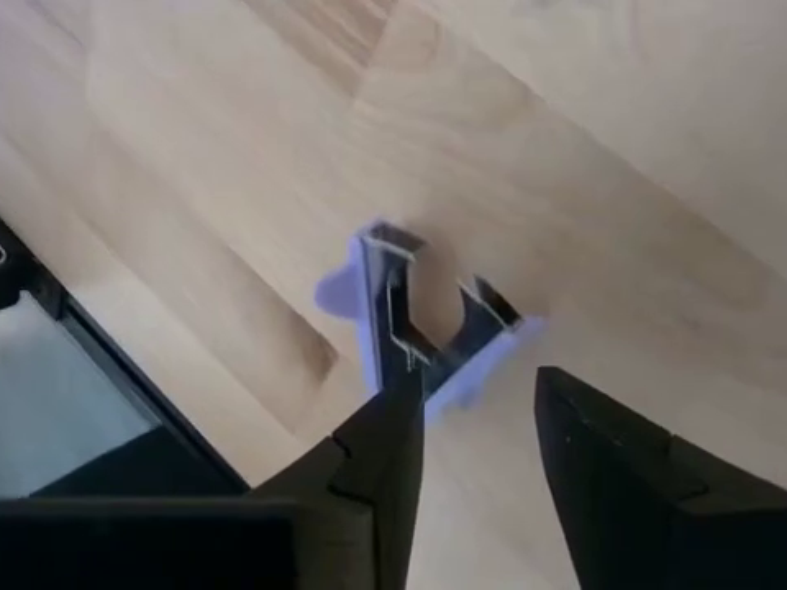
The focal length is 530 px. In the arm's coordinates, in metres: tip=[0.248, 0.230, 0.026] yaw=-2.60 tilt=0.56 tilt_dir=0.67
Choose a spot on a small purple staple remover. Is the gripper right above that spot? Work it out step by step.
Small purple staple remover: at (417, 320)
Spot straight below the gripper: (530, 329)
Offset right in the picture: about -0.032 m
Offset up in the picture: about -0.005 m
Picture right, in the arm's axes = (cos(yaw), sin(yaw)) = (cos(-2.60), sin(-2.60)) = (-0.857, -0.516)
Picture up, in the arm's axes = (-sin(yaw), cos(yaw)) = (0.516, -0.857)
Move = offset right * picture right + offset up * picture up = -0.032 * (-0.857, -0.516) + (-0.005) * (0.516, -0.857) = (0.025, 0.021) m
Goal = tip + move = (0.248, 0.230) + (0.025, 0.021) = (0.273, 0.251) m
Distance to move = sqrt(0.025^2 + 0.021^2) = 0.033 m
Lined up (within 0.02 m)? 0.033 >= 0.02, so no
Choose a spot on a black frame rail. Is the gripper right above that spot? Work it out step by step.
Black frame rail: at (45, 292)
Spot straight below the gripper: (530, 329)
Offset right in the picture: about -0.227 m
Offset up in the picture: about -0.037 m (as if seen from straight overhead; perspective puts the point's pixel above the landing spot)
Picture right, in the arm's axes = (cos(yaw), sin(yaw)) = (cos(-2.60), sin(-2.60)) = (-0.857, -0.516)
Picture up, in the arm's axes = (-sin(yaw), cos(yaw)) = (0.516, -0.857)
Move = offset right * picture right + offset up * picture up = -0.227 * (-0.857, -0.516) + (-0.037) * (0.516, -0.857) = (0.175, 0.149) m
Goal = tip + move = (0.248, 0.230) + (0.175, 0.149) = (0.423, 0.379) m
Distance to move = sqrt(0.175^2 + 0.149^2) = 0.230 m
Lined up (within 0.02 m)? 0.230 >= 0.02, so no
